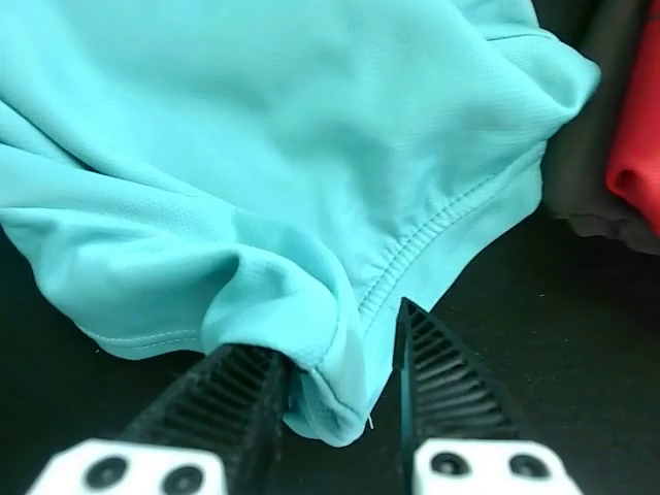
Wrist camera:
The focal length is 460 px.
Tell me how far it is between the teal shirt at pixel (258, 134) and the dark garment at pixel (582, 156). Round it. That's roughly 5 inches.
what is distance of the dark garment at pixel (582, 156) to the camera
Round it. I'd estimate 7 inches.
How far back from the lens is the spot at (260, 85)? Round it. It's 6 inches away.
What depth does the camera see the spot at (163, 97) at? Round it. I'd say 6 inches.
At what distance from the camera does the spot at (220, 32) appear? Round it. The depth is 6 inches.
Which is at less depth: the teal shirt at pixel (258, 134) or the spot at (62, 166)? The spot at (62, 166) is the nearer one.
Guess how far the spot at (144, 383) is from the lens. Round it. 7 inches, roughly.
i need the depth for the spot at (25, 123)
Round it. Its depth is about 6 inches.
